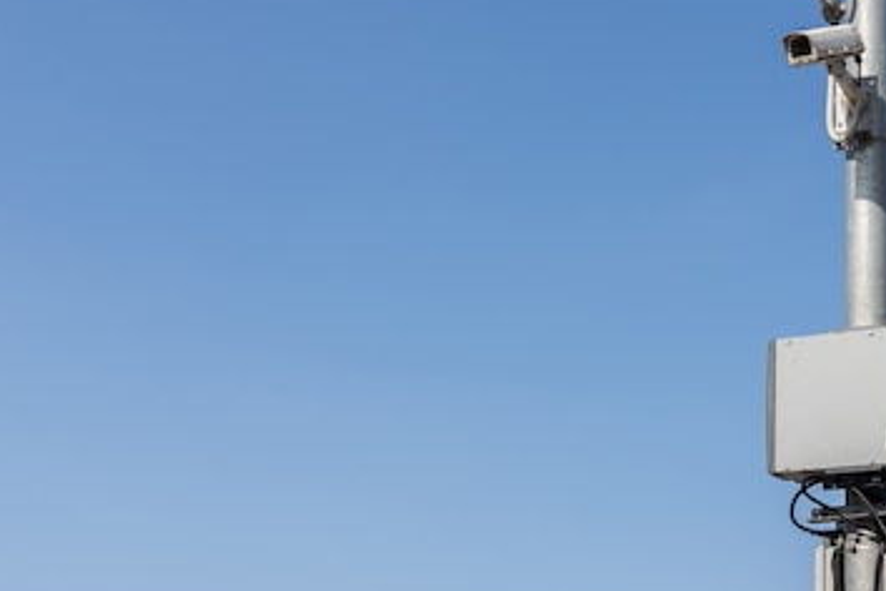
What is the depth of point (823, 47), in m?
9.21
